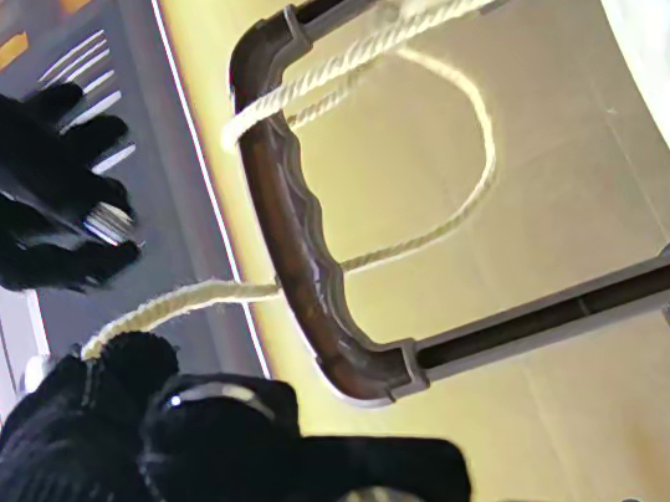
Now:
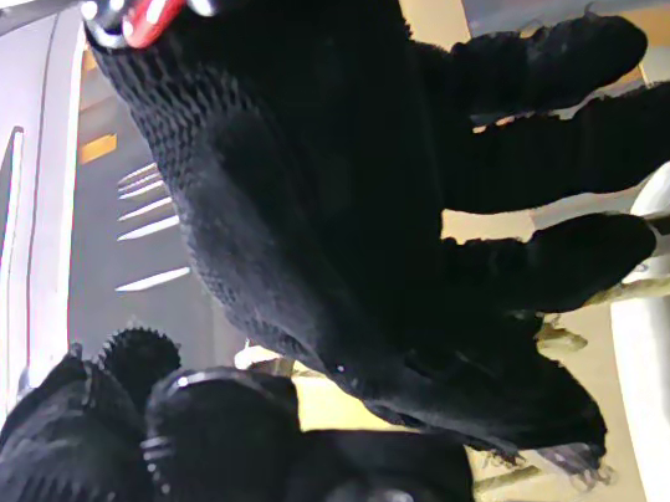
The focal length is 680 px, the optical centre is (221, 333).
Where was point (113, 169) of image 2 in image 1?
[31, 68]
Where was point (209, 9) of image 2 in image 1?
out of view
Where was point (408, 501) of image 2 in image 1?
on the gripper
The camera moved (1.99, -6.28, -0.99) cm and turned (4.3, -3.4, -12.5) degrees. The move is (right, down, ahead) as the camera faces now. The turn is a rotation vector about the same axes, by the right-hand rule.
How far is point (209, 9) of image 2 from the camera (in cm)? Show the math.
Match in image 1: out of view, so can't triangulate
Depth ≈ 8.4 cm
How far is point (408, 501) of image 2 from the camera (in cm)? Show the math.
Match in image 1: it moves with the camera, so can't triangulate
Depth ≈ 8.8 cm
